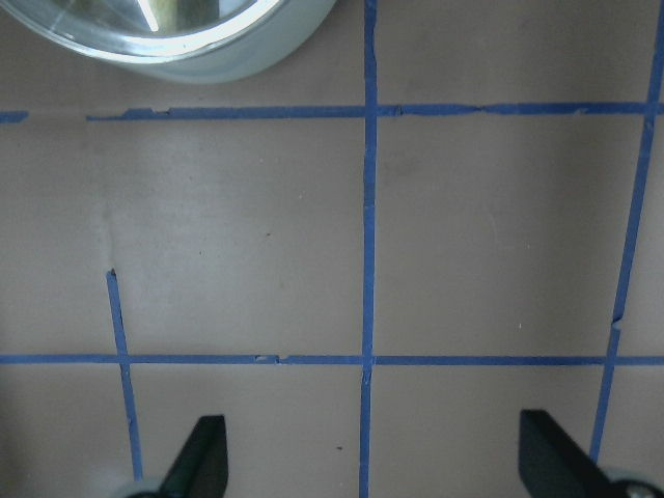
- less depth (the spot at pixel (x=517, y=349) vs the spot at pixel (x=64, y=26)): The spot at pixel (x=64, y=26)
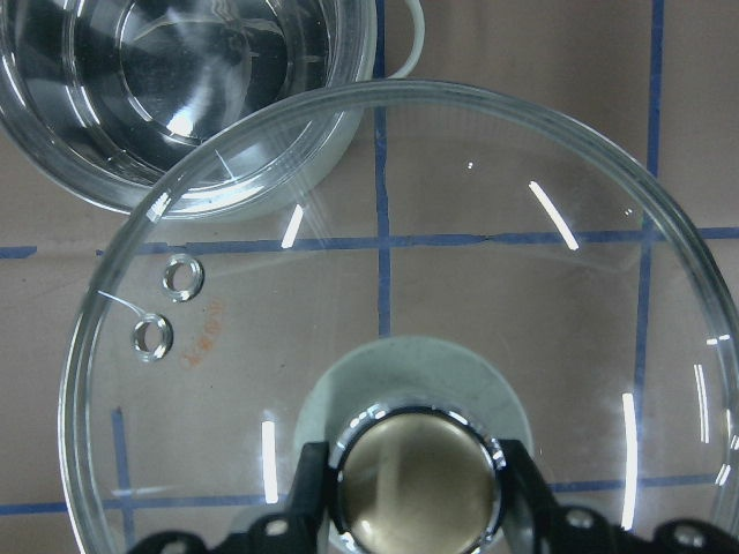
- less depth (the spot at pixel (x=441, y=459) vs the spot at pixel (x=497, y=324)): The spot at pixel (x=441, y=459)
